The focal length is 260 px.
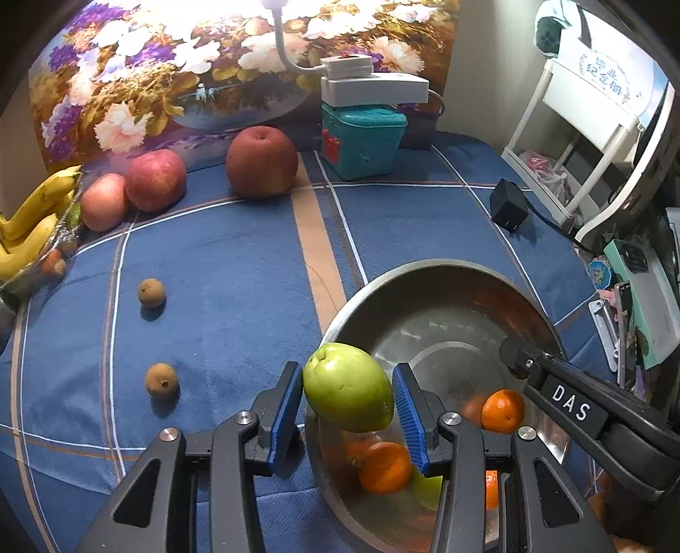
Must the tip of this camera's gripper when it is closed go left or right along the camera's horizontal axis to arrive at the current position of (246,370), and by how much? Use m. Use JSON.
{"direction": "left", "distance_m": 0.070}

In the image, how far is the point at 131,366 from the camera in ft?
0.513

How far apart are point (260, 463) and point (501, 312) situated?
0.747 ft

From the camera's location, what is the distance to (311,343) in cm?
18.9

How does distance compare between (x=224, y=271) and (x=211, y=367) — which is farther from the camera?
(x=224, y=271)

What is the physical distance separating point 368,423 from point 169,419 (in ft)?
0.487

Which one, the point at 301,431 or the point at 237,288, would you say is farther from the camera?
the point at 237,288

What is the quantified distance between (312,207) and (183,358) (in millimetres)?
184

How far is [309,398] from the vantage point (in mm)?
108

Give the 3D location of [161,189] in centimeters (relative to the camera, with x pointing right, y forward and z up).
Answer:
(-19.2, 20.6, 11.5)

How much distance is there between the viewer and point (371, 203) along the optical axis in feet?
0.872

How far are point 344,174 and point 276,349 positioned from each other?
20.8 cm

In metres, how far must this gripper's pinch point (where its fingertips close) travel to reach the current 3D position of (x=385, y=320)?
0.074

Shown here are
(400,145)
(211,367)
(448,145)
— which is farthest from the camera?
(448,145)

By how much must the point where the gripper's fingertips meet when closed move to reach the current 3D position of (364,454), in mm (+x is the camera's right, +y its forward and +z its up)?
(13, 11, -61)

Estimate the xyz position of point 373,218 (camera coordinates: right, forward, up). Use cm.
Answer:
(3.0, 25.5, 8.2)

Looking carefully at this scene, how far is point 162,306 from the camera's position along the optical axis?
7.26 inches

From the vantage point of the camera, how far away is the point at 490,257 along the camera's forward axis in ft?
0.842

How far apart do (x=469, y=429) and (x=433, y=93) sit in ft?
1.154

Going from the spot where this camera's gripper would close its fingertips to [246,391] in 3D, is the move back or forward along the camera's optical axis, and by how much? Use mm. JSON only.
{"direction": "forward", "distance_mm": 35}

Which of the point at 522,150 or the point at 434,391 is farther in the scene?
the point at 522,150

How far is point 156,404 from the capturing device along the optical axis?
0.486ft

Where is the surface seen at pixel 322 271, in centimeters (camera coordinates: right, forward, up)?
(-1.8, 21.8, 2.3)

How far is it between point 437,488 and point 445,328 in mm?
130

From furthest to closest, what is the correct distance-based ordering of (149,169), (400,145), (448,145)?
(448,145) > (400,145) > (149,169)

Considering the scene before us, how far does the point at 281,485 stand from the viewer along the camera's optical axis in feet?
0.456

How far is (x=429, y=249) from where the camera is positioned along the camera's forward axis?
0.247 meters
